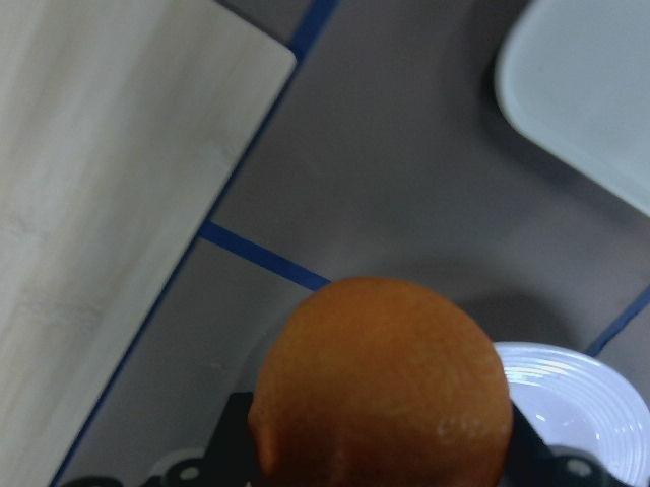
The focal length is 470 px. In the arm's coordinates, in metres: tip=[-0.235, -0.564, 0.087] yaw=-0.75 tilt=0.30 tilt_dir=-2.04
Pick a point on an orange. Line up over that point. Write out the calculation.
Orange: pixel (382, 390)
Where the gripper would land: (335, 281)
Offset right in the image ≈ -0.001 m
Offset up in the image ≈ 0.035 m, after correcting for the viewing angle (in raw pixels, the point is below the landing spot)
Image right, in the arm's axes = (cos(yaw), sin(yaw)) = (cos(-0.75), sin(-0.75)) = (0.732, -0.682)
Image up, in the arm's axes = (-sin(yaw), cos(yaw)) = (0.682, 0.732)
Move = offset right × image right + offset up × image up = -0.001 × (0.732, -0.682) + 0.035 × (0.682, 0.732) = (0.023, 0.026) m
Goal = tip + move = (-0.235, -0.564) + (0.023, 0.026) = (-0.212, -0.538) m
Distance to move = √(0.023² + 0.026²) = 0.035 m
Lined up to begin with (within 0.02 m)? 0.035 ≥ 0.02, so no
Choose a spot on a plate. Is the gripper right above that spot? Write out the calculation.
Plate: pixel (576, 401)
Where the gripper would land: (335, 281)
Offset right in the image ≈ 0.132 m
Offset up in the image ≈ -0.071 m
Image right, in the arm's axes = (cos(yaw), sin(yaw)) = (cos(-0.75), sin(-0.75)) = (0.732, -0.682)
Image up, in the arm's axes = (-sin(yaw), cos(yaw)) = (0.682, 0.732)
Move = offset right × image right + offset up × image up = 0.132 × (0.732, -0.682) + (-0.071) × (0.682, 0.732) = (0.048, -0.142) m
Goal = tip + move = (-0.235, -0.564) + (0.048, -0.142) = (-0.187, -0.706) m
Distance to move = √(0.048² + (-0.142)²) = 0.150 m
Lined up (within 0.02 m)? 0.150 ≥ 0.02, so no
